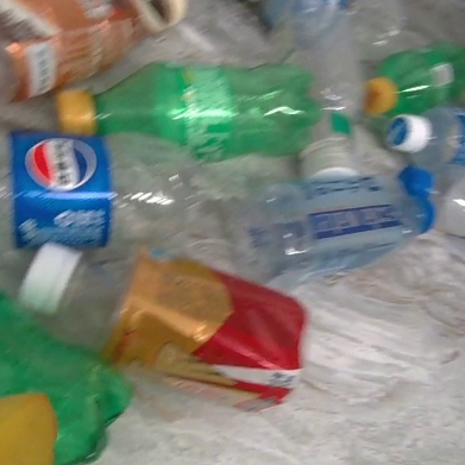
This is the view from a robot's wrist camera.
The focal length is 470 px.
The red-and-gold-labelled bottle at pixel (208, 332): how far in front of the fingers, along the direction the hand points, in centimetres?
Along the gripper's pointing direction, the red-and-gold-labelled bottle at pixel (208, 332) lies ahead of the fingertips by 10.2 centimetres.
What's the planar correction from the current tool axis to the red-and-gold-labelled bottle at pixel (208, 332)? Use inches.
In the gripper's own frame, pointing the fingers straight at the red-and-gold-labelled bottle at pixel (208, 332) calls for a shift of 1.3 inches to the left and 2.1 inches down.
